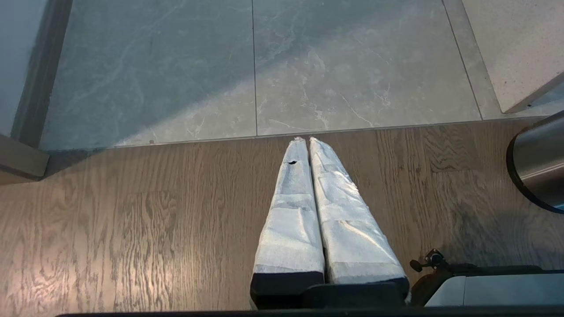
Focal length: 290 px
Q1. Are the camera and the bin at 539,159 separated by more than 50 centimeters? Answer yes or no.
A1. Yes

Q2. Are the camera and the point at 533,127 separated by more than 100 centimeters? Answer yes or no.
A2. No

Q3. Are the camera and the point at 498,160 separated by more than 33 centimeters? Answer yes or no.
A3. Yes

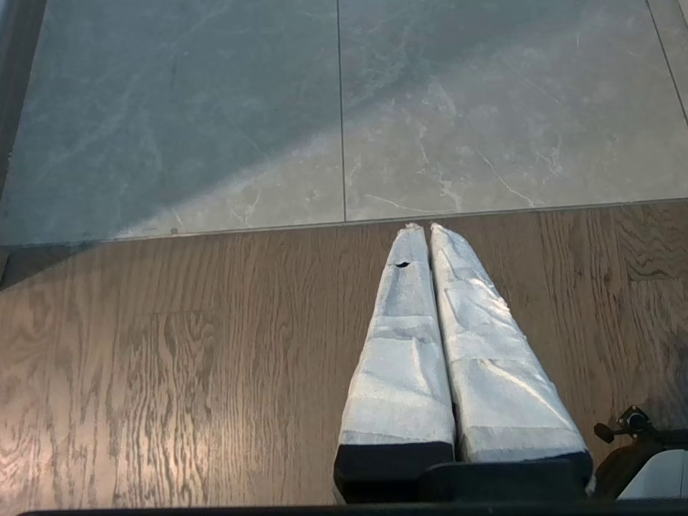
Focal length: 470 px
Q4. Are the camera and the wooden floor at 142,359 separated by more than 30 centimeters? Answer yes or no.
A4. Yes

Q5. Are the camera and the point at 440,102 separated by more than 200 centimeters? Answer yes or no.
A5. No

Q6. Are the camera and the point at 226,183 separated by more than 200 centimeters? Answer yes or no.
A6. No

